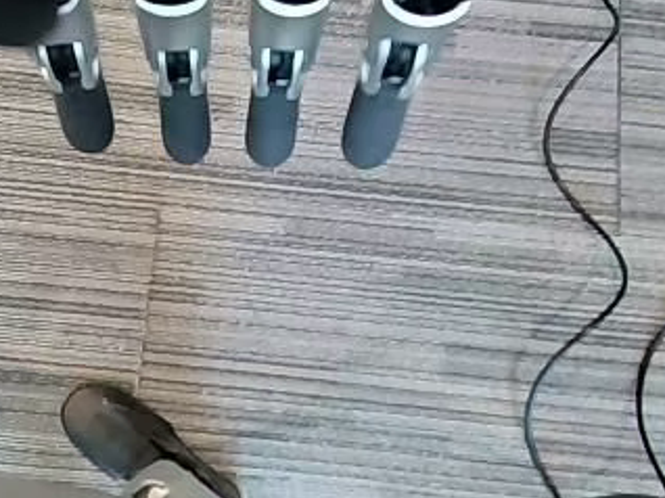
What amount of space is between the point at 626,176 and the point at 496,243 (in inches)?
5.86

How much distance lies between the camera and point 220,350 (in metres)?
0.655

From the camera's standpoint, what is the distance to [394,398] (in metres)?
0.685

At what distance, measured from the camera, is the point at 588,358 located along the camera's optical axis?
72.8 centimetres

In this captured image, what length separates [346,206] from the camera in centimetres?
69.7

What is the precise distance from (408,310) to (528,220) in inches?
6.00

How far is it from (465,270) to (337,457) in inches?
8.94

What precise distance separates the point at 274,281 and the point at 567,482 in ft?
1.135

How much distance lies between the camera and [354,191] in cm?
70.1

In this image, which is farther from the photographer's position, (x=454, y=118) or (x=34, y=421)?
(x=454, y=118)

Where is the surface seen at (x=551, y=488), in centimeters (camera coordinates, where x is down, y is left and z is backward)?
(23.6, -20.8, -70.8)

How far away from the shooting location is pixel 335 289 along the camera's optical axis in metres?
0.685

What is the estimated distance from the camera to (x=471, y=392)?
701 millimetres

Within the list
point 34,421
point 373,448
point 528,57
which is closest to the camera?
point 34,421

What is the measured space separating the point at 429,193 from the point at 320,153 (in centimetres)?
11.8

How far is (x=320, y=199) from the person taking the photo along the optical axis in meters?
0.693

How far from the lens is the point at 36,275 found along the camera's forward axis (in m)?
0.627

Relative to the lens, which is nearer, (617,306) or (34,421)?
(34,421)

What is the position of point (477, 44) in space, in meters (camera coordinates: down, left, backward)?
(-0.211, -0.145, -0.742)

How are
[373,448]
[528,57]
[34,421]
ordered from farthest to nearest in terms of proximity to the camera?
[528,57] > [373,448] > [34,421]

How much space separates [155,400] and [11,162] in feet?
0.946

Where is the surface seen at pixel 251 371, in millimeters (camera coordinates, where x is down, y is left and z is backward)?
(123, 80, -659)

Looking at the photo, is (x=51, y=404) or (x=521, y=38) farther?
(x=521, y=38)
